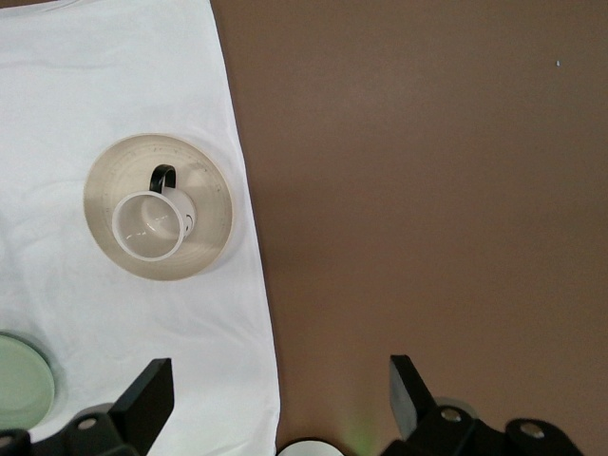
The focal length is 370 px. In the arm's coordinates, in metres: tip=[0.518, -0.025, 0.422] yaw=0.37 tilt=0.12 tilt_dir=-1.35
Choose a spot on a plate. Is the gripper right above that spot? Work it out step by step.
Plate: at (206, 185)
Where the gripper would land: (301, 203)
Offset right in the picture ≈ -0.145 m
Offset up in the picture ≈ 0.032 m
Picture right, in the arm's axes = (cos(yaw), sin(yaw)) = (cos(0.37), sin(0.37)) = (0.932, 0.362)
Picture up, in the arm's axes = (-sin(yaw), cos(yaw)) = (-0.362, 0.932)
Move = offset right × picture right + offset up × picture up = -0.145 × (0.932, 0.362) + 0.032 × (-0.362, 0.932) = (-0.147, -0.023) m
New position = tip + move = (0.518, -0.025) + (-0.147, -0.023) = (0.371, -0.048) m
Distance to move = √((-0.147)² + (-0.023)²) = 0.149 m
Lined up (within 0.02 m)? 0.149 ≥ 0.02, so no
